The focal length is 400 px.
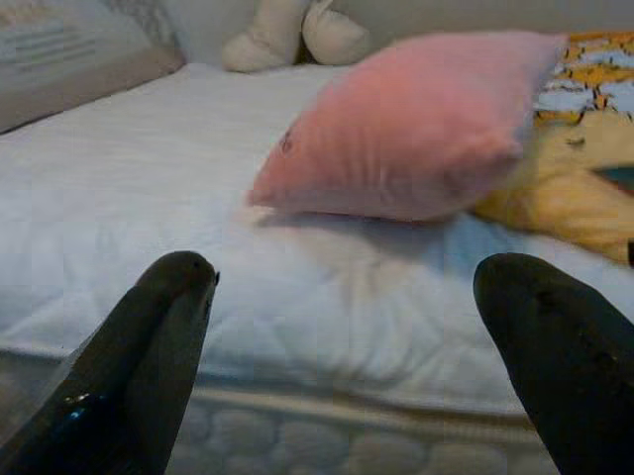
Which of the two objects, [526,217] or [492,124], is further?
[526,217]

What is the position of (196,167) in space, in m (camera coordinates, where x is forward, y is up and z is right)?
(0.578, 0.094, -0.175)

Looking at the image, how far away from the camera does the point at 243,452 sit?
35.9 cm

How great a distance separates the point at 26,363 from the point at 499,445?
15.87 inches

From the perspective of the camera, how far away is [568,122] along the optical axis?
57.0 centimetres

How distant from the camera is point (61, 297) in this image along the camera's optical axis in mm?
368

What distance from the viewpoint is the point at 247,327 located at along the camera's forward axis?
1.086ft

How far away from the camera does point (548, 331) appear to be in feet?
0.246

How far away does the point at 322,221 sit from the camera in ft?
1.310

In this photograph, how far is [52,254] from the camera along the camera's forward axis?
409 mm

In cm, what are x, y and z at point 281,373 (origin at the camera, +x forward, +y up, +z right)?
(31.6, -11.2, -2.8)

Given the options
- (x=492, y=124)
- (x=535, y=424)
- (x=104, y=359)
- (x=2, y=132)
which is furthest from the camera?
(x=2, y=132)

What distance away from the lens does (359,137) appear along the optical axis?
31.4 cm

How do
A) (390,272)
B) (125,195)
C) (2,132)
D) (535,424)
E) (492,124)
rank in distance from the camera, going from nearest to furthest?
(535,424) < (492,124) < (390,272) < (125,195) < (2,132)

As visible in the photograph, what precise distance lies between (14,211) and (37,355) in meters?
0.246

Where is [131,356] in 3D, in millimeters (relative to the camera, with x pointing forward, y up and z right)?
(61, -19, -29)

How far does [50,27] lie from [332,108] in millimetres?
1013

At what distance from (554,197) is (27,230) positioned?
560 mm

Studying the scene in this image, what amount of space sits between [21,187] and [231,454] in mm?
488

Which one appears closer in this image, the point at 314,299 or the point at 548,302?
the point at 548,302

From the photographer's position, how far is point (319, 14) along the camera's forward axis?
119.7 centimetres

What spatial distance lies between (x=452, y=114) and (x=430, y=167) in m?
0.043
